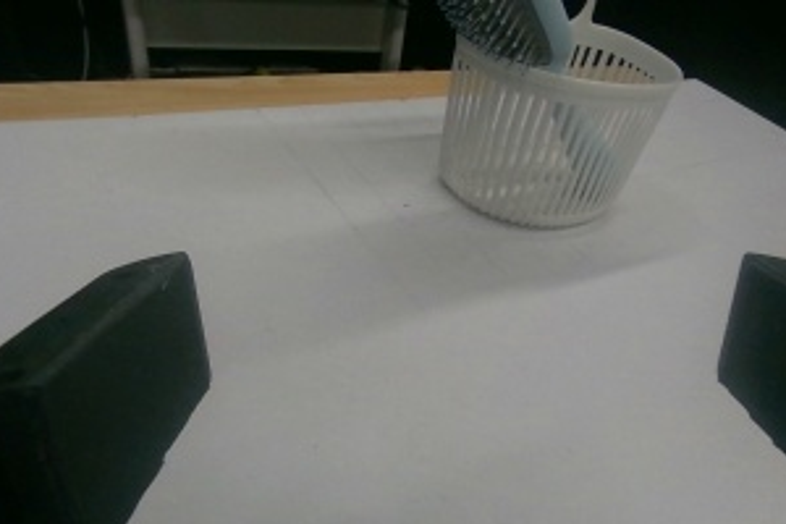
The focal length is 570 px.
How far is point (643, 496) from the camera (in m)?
0.223
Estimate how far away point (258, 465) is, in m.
0.198
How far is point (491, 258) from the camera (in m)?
0.322
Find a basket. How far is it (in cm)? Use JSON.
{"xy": [543, 129], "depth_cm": 30.3}
